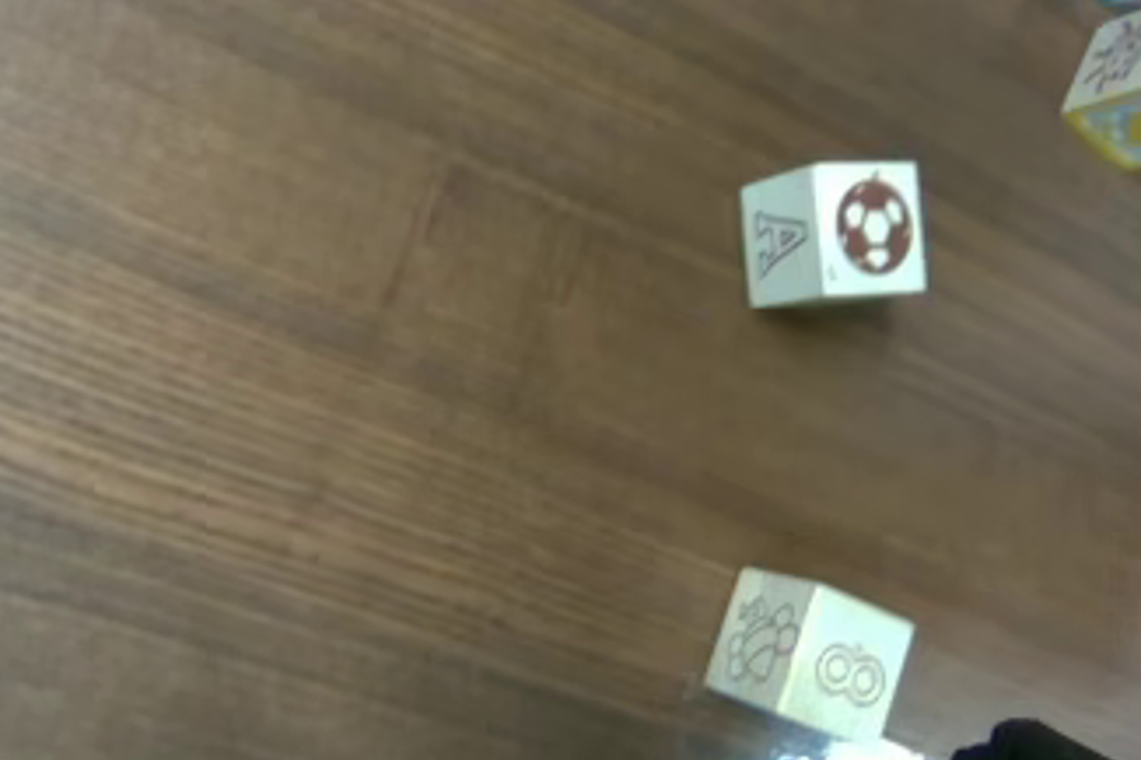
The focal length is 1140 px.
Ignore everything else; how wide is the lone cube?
3.9 cm
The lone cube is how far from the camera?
24.8 cm
